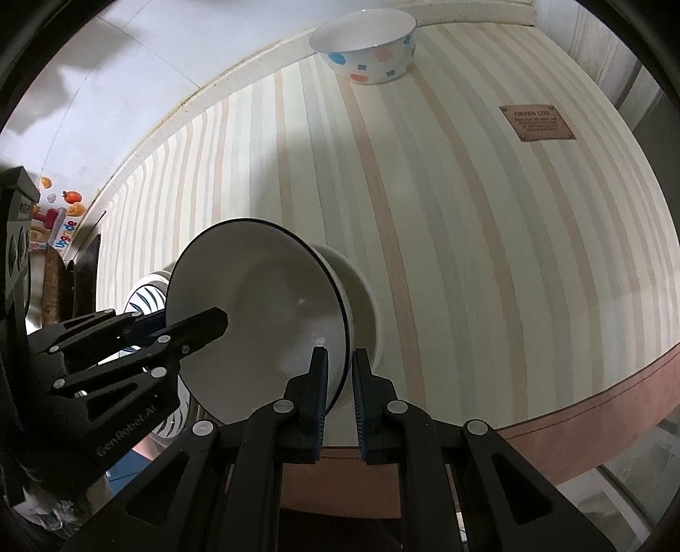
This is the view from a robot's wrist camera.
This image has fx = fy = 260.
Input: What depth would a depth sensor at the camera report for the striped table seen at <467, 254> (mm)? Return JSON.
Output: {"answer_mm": 181}
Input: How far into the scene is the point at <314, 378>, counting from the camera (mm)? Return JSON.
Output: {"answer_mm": 97}
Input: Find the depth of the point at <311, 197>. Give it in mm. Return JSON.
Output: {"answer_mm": 230}
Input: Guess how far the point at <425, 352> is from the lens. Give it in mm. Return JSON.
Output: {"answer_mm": 184}
